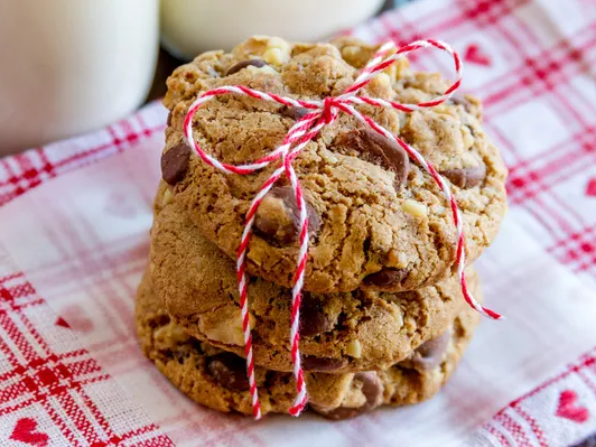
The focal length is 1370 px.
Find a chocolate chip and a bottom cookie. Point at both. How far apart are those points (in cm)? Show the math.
Chocolate chip: pixel (376, 151), depth ≈ 33.3 cm
Bottom cookie: pixel (280, 389), depth ≈ 35.7 cm
Offset in the image plane ≈ 6.5 cm
Depth offset = 35.7 - 33.3 = 2.4 cm
Distance = √(offset in the image plane² + depth offset²) = √(6.5² + 2.4²) = 6.9 cm
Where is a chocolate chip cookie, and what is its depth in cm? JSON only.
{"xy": [333, 168], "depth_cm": 32.9}
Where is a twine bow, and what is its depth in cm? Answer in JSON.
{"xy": [285, 167], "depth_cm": 31.9}
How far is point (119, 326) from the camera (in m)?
0.38
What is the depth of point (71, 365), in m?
0.37
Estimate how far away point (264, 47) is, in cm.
36.2
